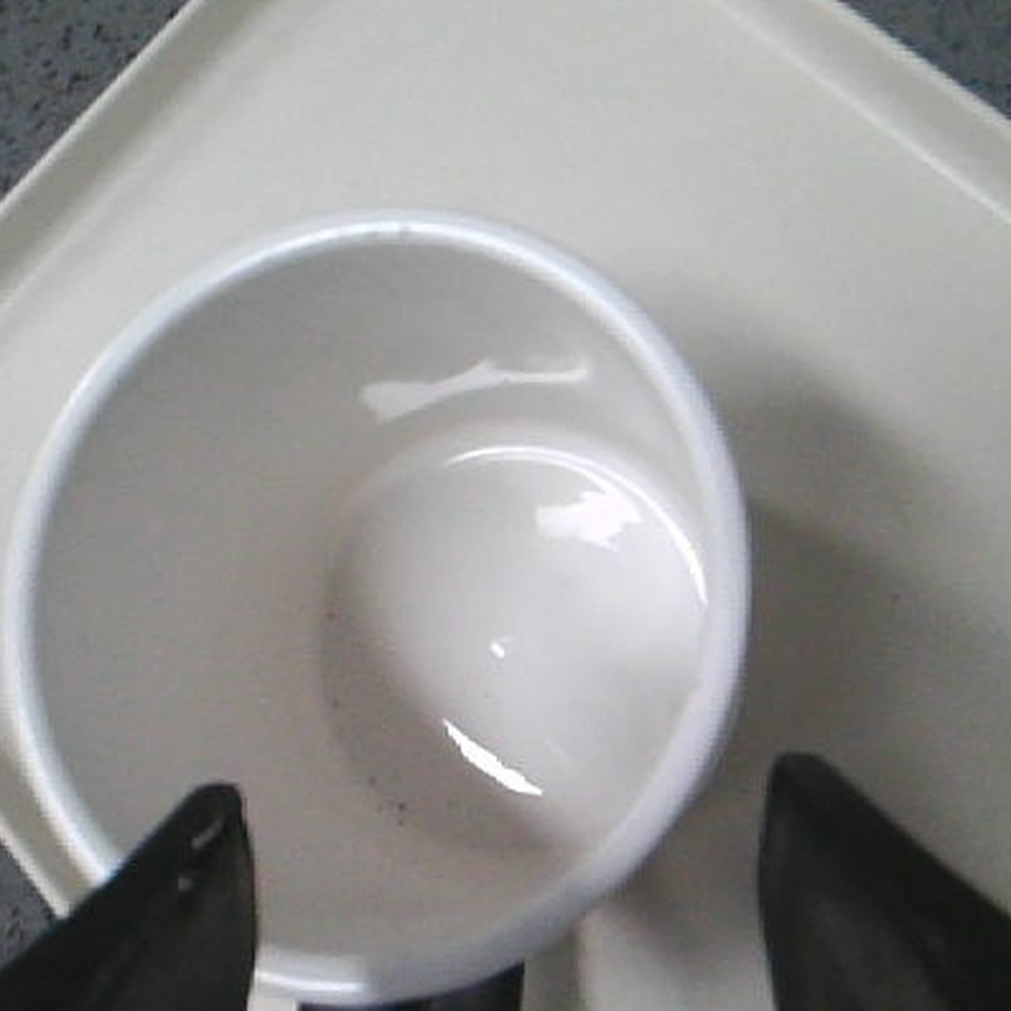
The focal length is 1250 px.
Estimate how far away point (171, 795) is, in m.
0.167
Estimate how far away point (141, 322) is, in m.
0.160
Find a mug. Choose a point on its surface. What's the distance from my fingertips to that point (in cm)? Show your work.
Where the fingertips would meet: at (528, 867), depth: about 11.7 cm
Mug: at (383, 528), depth: about 22.3 cm
Forward = object depth - fingertip depth = 22.3 - 11.7 = 10.6 cm
Right of the fingertips: about -2.3 cm
Down from the fingertips: about -3.1 cm
Distance = sqrt(forward^2 + right^2 + down^2) = sqrt(10.6^2 + (-2.3)^2 + (-3.1)^2) = 11.3 cm
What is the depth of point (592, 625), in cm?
22.2
